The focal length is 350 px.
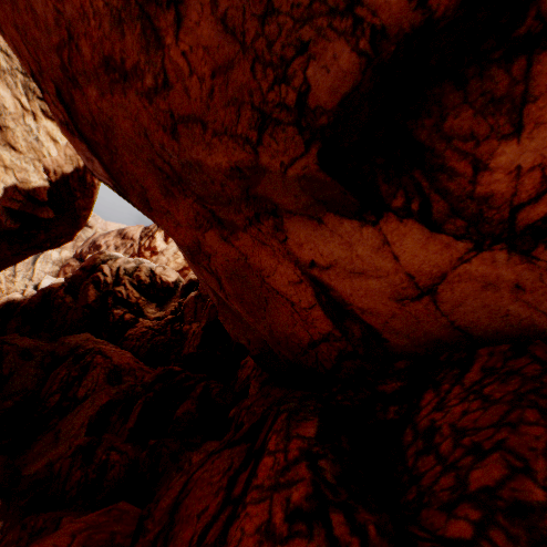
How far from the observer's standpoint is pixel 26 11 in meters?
6.78

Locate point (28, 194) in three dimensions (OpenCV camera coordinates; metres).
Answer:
(-15.71, -4.98, 22.38)

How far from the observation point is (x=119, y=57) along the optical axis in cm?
630

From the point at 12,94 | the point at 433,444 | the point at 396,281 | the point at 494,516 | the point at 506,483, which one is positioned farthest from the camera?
the point at 12,94

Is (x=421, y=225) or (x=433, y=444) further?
(x=421, y=225)

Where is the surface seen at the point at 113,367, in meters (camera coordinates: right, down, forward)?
(-10.94, 6.43, 23.16)

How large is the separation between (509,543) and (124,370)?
2440cm

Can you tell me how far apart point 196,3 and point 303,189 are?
3.10m

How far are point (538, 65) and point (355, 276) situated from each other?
3958 millimetres

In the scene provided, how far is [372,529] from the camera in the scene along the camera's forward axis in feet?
10.6

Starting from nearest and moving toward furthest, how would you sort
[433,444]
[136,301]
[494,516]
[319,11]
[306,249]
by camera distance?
1. [494,516]
2. [433,444]
3. [319,11]
4. [306,249]
5. [136,301]

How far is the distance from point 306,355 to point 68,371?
2094 cm

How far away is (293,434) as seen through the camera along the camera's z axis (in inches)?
195

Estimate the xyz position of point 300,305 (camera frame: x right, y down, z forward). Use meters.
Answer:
(0.64, 0.80, 8.66)

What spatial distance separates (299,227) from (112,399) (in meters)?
17.3

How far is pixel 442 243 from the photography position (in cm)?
581

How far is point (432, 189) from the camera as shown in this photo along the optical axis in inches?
215

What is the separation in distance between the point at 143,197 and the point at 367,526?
26.3 ft

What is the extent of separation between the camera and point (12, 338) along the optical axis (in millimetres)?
29447

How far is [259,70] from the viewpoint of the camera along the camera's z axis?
5.39 m

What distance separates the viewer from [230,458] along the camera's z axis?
644 centimetres

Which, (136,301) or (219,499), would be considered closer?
(219,499)

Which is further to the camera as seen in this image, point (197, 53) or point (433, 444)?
point (197, 53)
